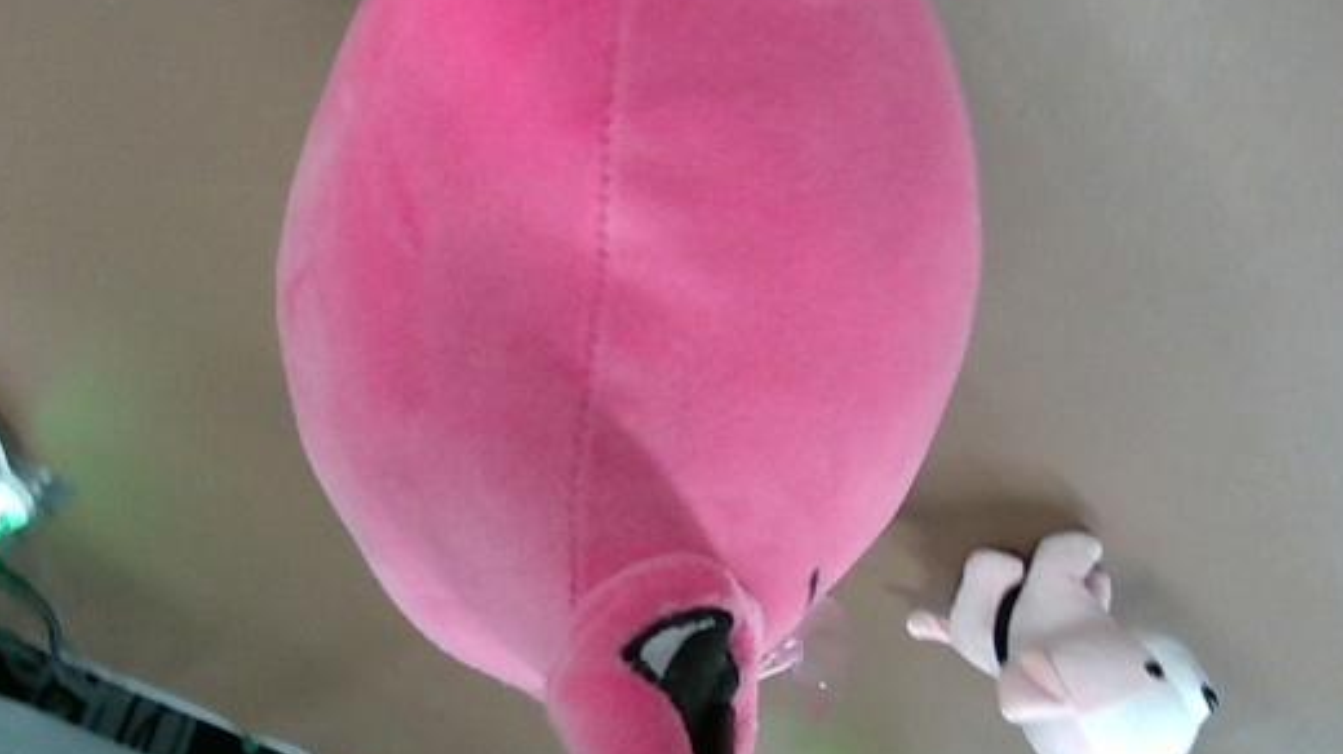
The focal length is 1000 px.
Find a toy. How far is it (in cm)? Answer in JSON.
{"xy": [636, 259], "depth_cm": 17.5}
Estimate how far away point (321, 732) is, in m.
0.871
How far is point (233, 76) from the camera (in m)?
0.433
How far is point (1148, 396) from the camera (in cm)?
58.6
